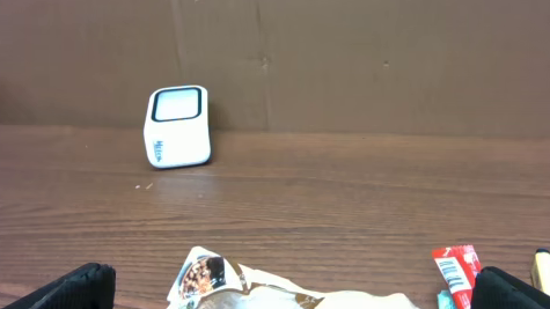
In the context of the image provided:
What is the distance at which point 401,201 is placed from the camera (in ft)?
1.415

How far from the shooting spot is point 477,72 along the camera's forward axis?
0.527 metres

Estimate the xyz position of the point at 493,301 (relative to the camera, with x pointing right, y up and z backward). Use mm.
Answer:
(50, -34, -84)

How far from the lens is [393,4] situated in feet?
1.696

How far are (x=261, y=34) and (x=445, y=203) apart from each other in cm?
36.4

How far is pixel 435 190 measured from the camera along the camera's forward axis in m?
0.447

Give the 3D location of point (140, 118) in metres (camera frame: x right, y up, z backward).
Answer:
(-0.249, 0.067, -0.711)

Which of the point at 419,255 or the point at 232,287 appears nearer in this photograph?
the point at 232,287

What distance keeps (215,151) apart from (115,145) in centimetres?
18.6

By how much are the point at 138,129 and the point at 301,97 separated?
31.5cm

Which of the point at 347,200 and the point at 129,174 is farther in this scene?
the point at 129,174

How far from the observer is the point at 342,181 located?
1.591ft

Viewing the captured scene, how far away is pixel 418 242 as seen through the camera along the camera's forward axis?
0.369 metres

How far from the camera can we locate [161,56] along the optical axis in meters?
0.643

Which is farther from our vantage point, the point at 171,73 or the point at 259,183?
the point at 171,73

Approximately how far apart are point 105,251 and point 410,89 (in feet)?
1.514

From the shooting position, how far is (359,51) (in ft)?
1.829
